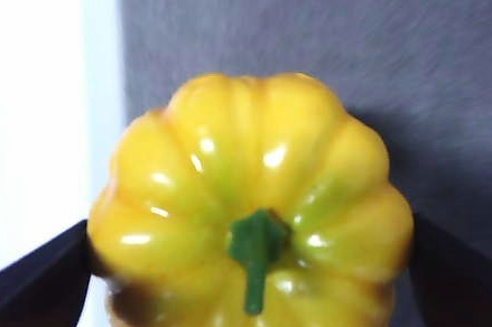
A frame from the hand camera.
Query: Measure the gap from the fingertips to the yellow ribbed pumpkin. Answer in a sentence.
Result: The yellow ribbed pumpkin is 2.9 cm away.
